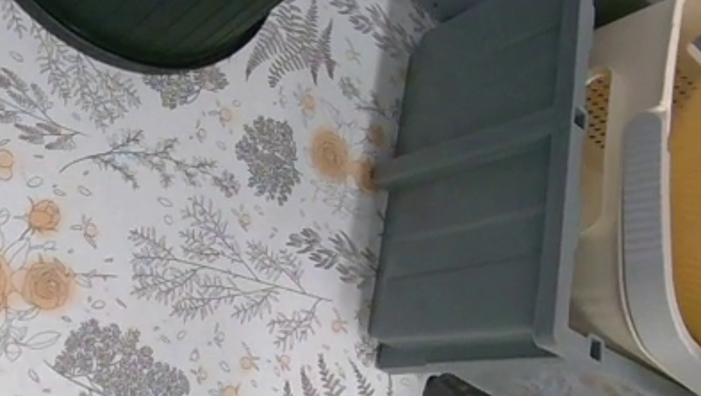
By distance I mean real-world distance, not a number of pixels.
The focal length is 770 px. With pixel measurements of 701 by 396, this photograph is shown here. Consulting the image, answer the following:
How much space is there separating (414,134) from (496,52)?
0.085 meters

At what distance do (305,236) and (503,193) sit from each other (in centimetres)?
13.7

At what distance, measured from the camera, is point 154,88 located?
487mm

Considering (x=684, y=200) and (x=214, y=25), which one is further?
(x=684, y=200)

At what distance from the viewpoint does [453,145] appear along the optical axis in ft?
1.875

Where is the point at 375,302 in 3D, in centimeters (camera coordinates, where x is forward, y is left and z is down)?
(58.3, -1.7, 7.9)

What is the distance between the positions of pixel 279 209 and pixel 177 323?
12.0 cm

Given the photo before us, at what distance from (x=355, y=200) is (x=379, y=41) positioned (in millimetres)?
143

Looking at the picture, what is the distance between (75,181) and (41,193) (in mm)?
23

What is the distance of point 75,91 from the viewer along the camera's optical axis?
0.445 meters

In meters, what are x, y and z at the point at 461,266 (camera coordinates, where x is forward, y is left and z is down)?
(0.529, -0.071, 0.047)

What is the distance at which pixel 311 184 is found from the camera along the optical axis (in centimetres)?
57.1

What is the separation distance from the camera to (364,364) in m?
0.574

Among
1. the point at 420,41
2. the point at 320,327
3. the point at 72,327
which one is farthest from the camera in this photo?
the point at 420,41

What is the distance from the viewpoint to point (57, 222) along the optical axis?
41.8 centimetres

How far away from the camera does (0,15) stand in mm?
420

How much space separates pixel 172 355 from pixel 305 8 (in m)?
0.292

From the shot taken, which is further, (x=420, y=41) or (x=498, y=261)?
(x=420, y=41)

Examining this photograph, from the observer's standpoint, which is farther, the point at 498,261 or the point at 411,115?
the point at 411,115

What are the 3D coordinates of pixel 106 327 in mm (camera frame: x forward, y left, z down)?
(426, 142, 75)

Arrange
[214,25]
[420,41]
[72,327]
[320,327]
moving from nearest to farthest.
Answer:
[72,327] < [214,25] < [320,327] < [420,41]

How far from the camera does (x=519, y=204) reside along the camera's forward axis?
0.512 m

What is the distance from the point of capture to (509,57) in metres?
0.580
